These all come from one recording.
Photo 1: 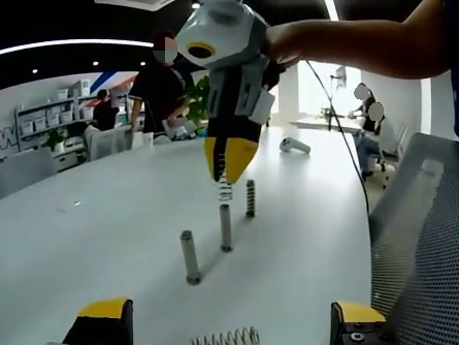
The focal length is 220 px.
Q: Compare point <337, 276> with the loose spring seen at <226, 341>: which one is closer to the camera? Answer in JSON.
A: {"estimate": "loose spring seen at <226, 341>"}
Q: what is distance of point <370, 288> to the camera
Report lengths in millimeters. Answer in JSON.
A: {"estimate_mm": 167}
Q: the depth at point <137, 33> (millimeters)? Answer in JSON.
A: {"estimate_mm": 3648}
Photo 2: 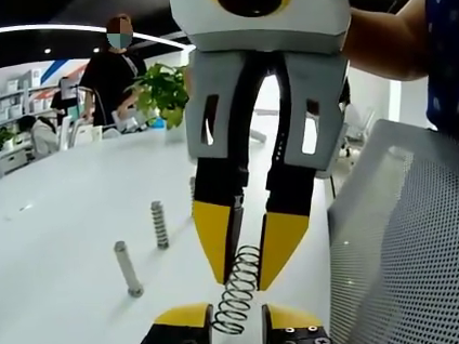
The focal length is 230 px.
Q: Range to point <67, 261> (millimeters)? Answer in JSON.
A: {"estimate_mm": 222}
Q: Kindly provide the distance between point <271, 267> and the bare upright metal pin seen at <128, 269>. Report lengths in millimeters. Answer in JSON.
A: {"estimate_mm": 137}
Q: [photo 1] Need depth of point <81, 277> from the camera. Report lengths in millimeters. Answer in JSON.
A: {"estimate_mm": 203}
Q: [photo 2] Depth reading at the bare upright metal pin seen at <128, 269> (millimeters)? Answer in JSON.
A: {"estimate_mm": 175}
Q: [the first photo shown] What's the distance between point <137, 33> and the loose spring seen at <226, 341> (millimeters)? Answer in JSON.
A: {"estimate_mm": 5089}
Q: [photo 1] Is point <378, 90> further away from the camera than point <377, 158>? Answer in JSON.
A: {"estimate": true}
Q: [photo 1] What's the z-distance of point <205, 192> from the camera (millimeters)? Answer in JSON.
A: {"estimate_mm": 463}
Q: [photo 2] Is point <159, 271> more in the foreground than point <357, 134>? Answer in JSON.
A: {"estimate": true}
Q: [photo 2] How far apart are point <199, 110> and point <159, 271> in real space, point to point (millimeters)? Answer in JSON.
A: {"estimate_mm": 182}
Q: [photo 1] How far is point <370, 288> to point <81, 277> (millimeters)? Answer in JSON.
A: {"estimate_mm": 336}
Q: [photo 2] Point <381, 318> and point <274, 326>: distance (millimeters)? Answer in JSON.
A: {"estimate_mm": 132}
